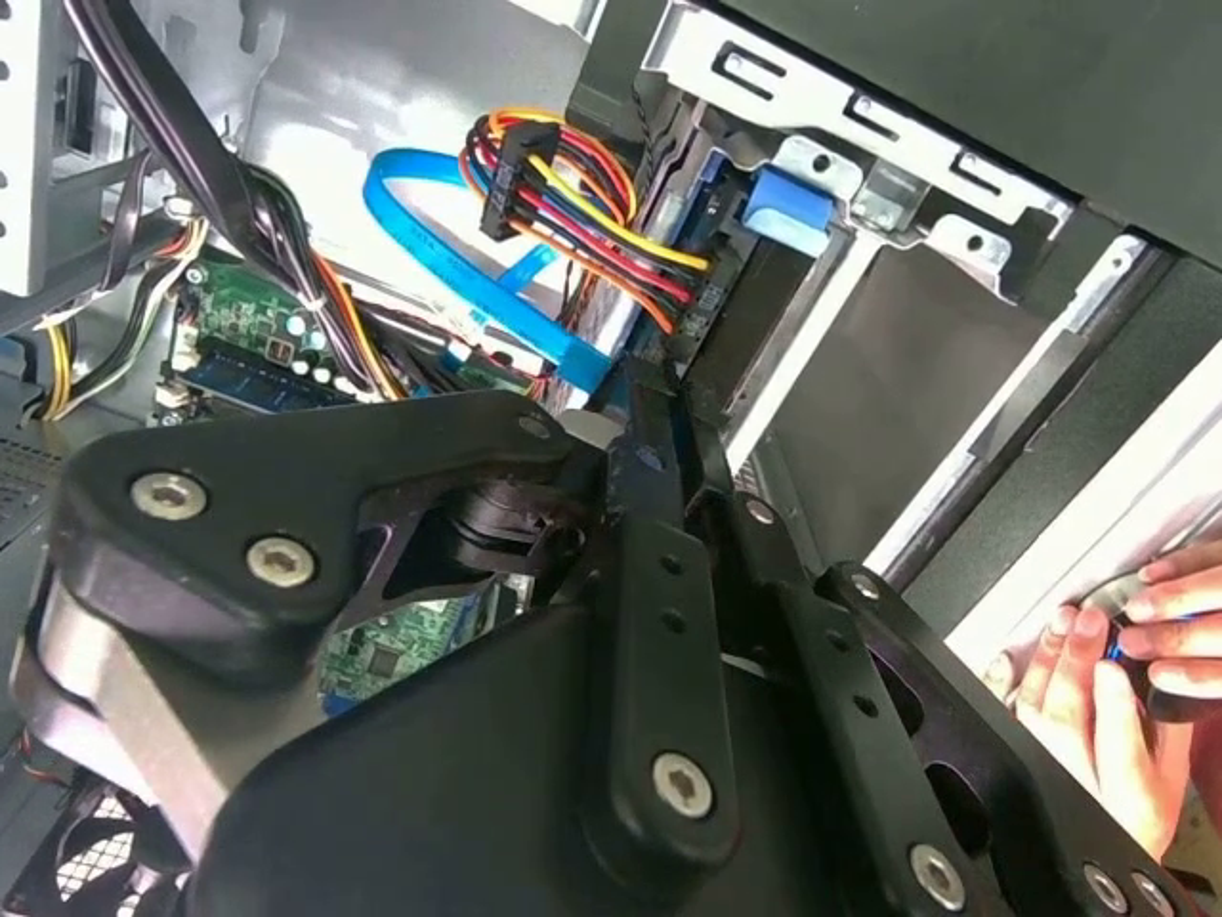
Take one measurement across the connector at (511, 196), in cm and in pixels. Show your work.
Actual size ≈ 2.5 cm
Opposite edges: (498, 238), (537, 122)
Apparent size = √((537 - 498)² + (238 - 122)²) = 122 px
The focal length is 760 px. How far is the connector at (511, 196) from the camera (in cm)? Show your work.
Distance from the camera = focal length × actual size / apparent size = 760 × 2.5 / 122 = 15.6 cm
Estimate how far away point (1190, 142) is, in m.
0.13
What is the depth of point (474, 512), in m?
0.11
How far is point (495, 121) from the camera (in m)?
0.16
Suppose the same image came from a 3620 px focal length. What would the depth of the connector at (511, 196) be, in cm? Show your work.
Distance from the camera = focal length × actual size / apparent size = 3620 × 2.5 / 122 = 74.2 cm
